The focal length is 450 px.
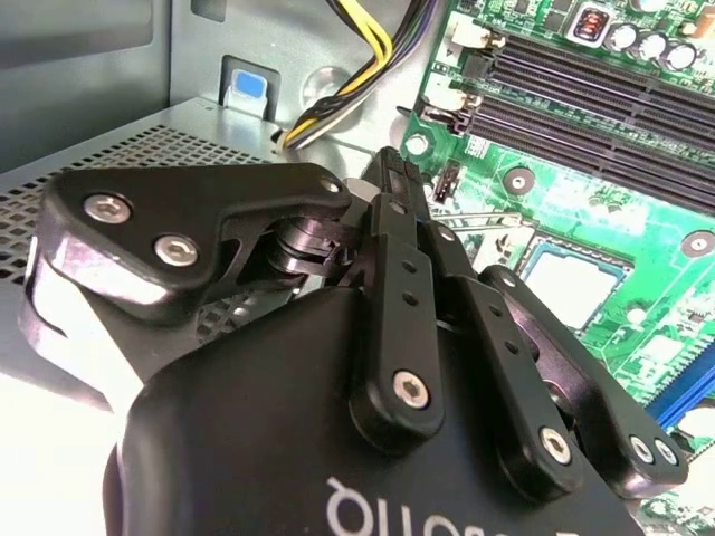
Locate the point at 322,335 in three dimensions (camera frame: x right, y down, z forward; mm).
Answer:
(-6, 12, 79)

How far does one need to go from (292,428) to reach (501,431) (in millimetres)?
37

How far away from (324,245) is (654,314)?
0.527ft

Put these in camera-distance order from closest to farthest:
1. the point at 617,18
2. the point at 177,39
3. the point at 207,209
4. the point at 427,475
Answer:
the point at 427,475
the point at 207,209
the point at 617,18
the point at 177,39

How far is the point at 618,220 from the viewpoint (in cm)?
17.6

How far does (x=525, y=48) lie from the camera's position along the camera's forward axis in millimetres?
148

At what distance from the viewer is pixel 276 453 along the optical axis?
57mm

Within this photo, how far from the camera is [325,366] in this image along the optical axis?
0.073 meters

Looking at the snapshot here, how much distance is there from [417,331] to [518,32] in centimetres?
12.2

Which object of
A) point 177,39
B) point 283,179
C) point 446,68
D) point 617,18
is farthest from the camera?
point 177,39

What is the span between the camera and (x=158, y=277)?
2.65 inches

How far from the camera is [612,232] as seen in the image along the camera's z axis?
0.179 m

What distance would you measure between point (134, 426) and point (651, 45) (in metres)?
0.167

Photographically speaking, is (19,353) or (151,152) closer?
(19,353)

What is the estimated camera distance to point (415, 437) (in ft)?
0.209

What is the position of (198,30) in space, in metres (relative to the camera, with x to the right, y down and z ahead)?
(-0.065, -0.098, 0.182)

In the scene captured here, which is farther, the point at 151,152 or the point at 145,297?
the point at 151,152

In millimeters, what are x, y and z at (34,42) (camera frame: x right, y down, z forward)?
(-94, -65, 128)

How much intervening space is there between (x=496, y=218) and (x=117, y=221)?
5.98 inches

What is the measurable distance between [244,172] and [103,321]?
4.7cm

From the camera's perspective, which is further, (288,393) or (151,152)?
(151,152)

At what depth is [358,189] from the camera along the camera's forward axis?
14.1 centimetres

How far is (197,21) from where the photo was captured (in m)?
0.181
